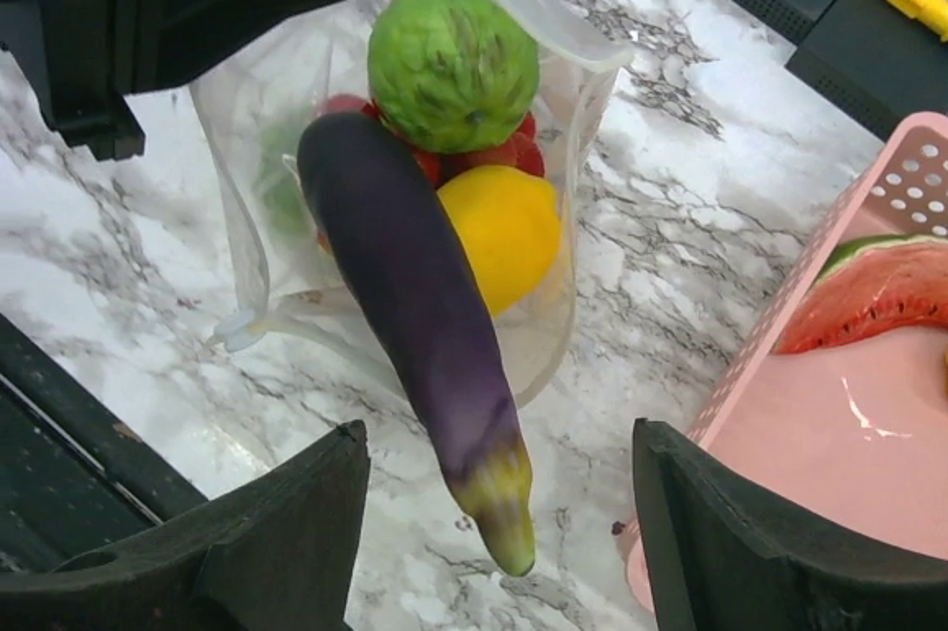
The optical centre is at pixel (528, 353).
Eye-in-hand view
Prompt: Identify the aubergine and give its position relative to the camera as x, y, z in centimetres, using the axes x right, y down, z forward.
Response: (-6.0, -5.9, 24.6)

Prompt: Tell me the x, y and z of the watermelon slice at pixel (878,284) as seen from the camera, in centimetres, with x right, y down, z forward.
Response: (20.5, -4.1, 37.5)

